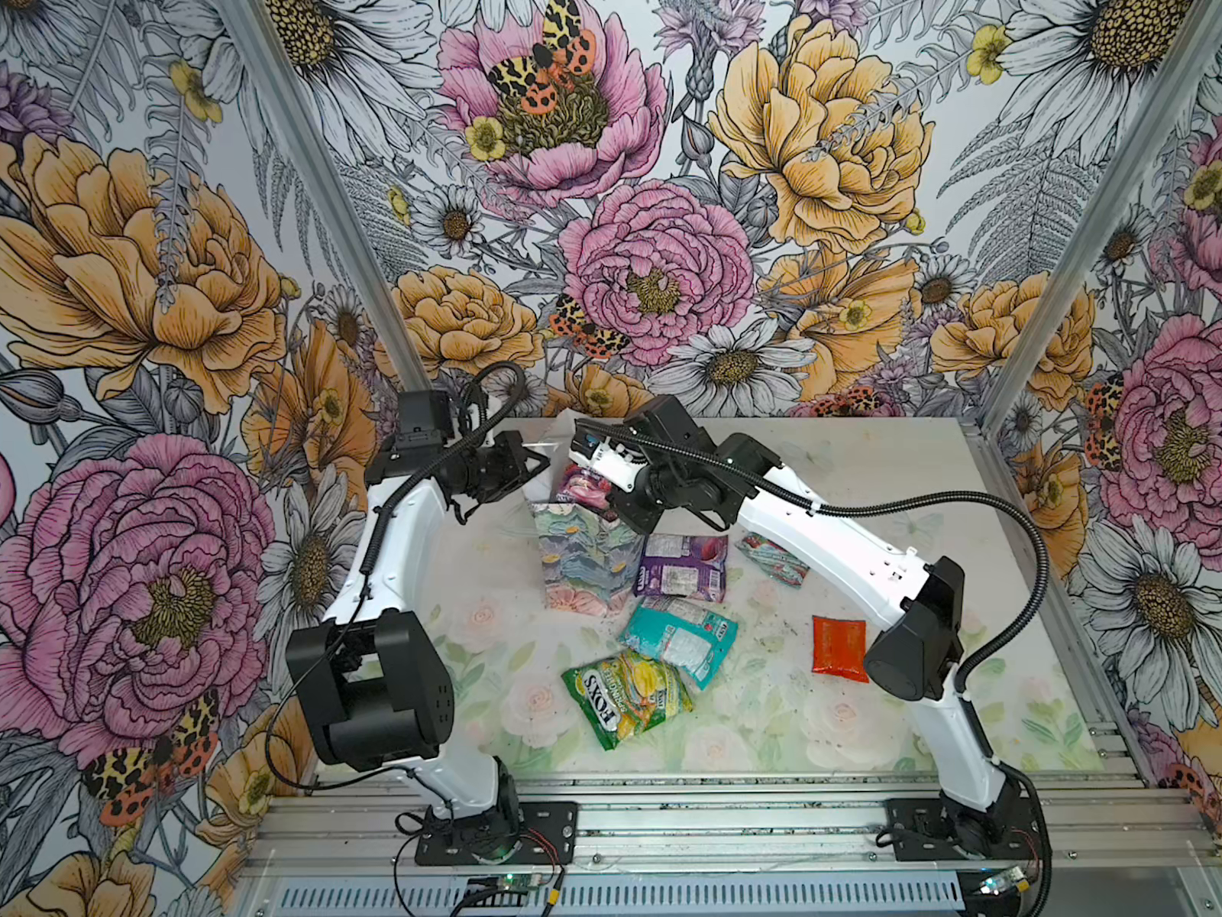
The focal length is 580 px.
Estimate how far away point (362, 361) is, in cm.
100.2
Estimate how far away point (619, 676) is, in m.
0.855
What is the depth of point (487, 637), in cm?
93.3
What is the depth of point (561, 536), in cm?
81.2
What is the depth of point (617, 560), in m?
0.835
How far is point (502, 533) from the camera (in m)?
1.054
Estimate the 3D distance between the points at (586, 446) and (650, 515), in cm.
11.9
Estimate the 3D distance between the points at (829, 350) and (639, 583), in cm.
58.4
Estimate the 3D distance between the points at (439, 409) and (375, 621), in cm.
30.9
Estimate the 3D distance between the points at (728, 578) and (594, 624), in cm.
23.7
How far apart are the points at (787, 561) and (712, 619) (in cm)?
16.5
